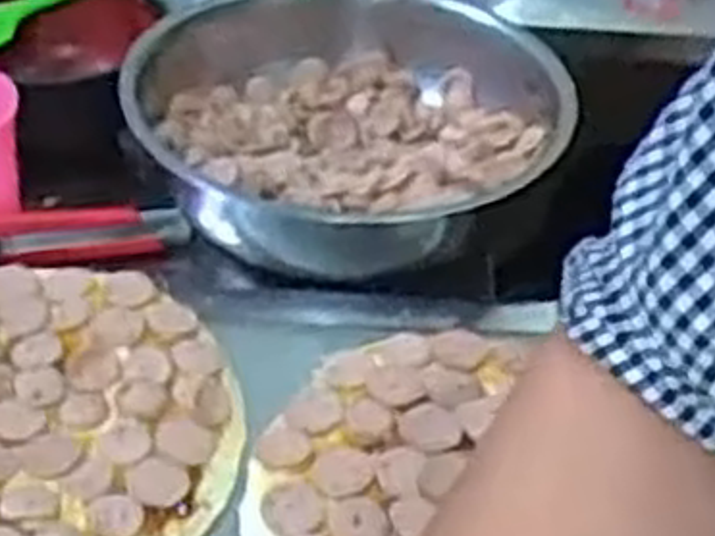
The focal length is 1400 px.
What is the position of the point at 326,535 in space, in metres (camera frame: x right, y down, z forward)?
(-0.013, 0.112, 0.582)

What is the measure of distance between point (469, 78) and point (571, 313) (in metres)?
0.57

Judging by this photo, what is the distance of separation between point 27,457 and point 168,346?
88 mm

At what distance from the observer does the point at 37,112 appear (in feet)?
2.84

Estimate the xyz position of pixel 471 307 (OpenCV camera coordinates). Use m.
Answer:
(0.063, 0.022, 0.780)

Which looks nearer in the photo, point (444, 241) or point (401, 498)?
point (401, 498)

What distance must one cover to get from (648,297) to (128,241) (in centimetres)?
52.5

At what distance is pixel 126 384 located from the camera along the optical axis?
63.6 centimetres

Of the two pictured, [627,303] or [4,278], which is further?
[4,278]

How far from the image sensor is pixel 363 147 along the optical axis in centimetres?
90.1

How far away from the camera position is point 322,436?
0.62 meters

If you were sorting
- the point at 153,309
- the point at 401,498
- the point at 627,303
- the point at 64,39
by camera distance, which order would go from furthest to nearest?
the point at 64,39 → the point at 153,309 → the point at 401,498 → the point at 627,303

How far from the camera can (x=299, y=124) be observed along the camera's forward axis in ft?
2.99

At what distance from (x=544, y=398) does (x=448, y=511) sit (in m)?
0.04

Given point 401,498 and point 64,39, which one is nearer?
point 401,498

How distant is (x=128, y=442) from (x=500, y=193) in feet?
0.90

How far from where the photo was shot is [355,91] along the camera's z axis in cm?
93.6

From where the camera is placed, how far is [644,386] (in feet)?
1.18

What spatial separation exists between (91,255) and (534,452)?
0.50m

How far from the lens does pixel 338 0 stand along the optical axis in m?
0.94

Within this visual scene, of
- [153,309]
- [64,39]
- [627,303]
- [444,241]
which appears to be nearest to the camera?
[627,303]

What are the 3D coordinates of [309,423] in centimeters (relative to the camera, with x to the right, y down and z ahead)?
(-2.2, 7.1, 63.5)

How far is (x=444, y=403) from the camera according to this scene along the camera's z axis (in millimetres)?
642
